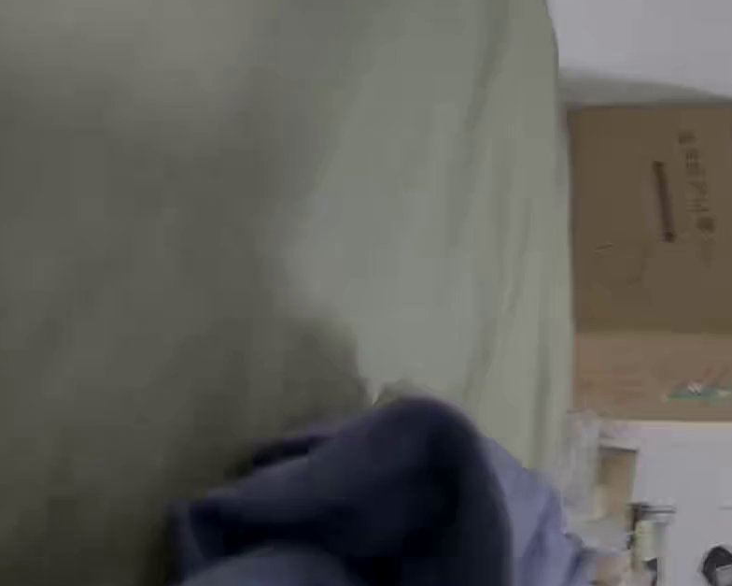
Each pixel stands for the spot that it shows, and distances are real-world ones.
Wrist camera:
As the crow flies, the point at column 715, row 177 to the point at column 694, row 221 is 6.0 inches.
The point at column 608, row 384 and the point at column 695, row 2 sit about 32.4 inches from each other.
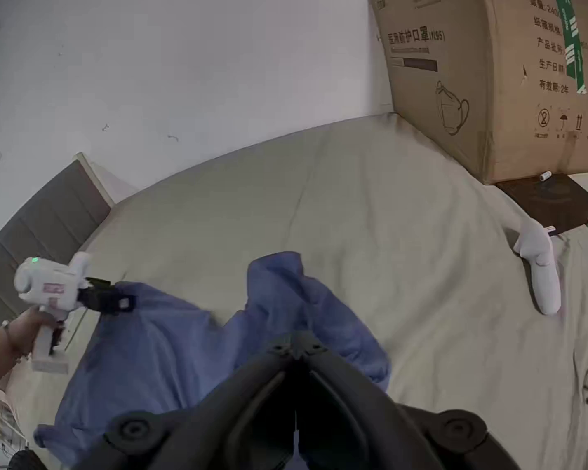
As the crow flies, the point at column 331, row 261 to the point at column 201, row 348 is 8.3 inches.
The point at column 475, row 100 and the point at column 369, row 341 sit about 17.7 inches from each other.
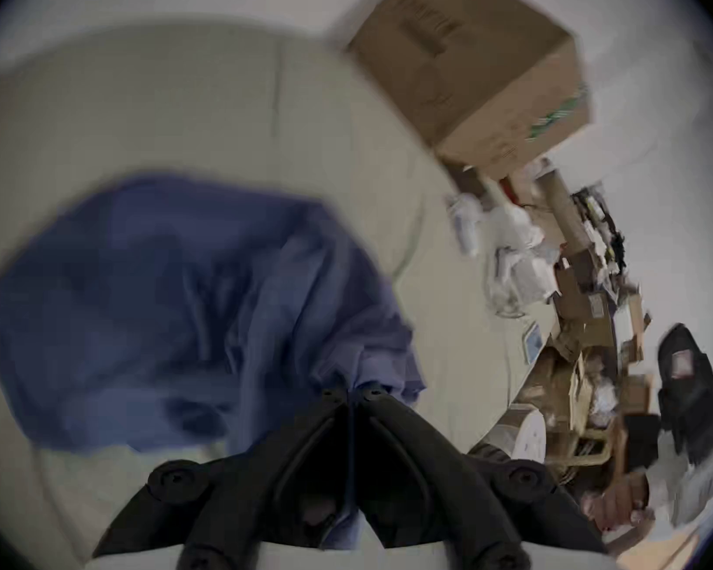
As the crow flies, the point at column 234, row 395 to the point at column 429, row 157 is 19.9 inches.
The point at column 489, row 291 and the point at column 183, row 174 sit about 19.7 inches from each other.
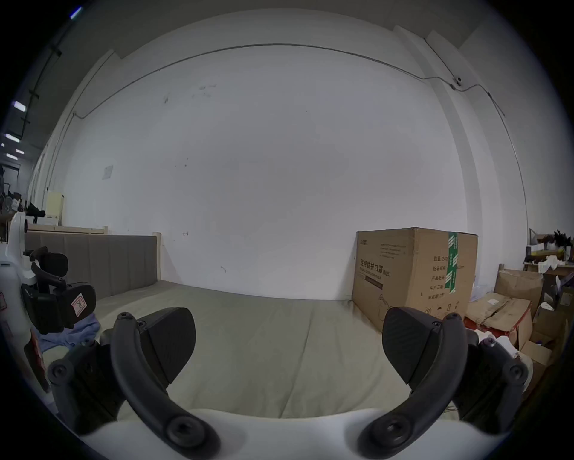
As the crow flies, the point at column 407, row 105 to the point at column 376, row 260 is 66.0 inches.
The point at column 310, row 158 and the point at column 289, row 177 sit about 8.2 inches from each other.
